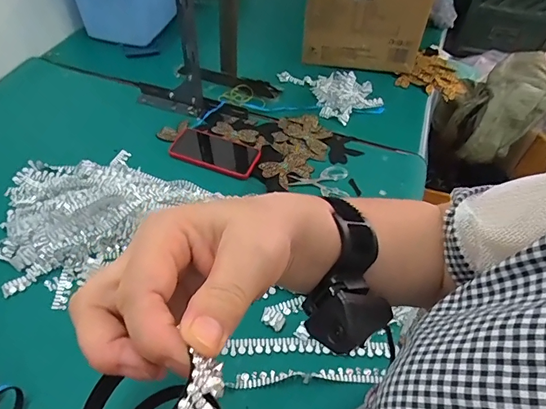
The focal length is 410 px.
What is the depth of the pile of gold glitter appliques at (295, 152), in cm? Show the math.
Edges: (314, 115), (280, 187)
Real size ≈ 15.7 cm
Size in pixels = sqrt((314 - 280)^2 + (187 - 115)^2) = 80 px
Distance = focal length * real size / size in pixels = 410 * 15.7 / 80 = 80.5 cm
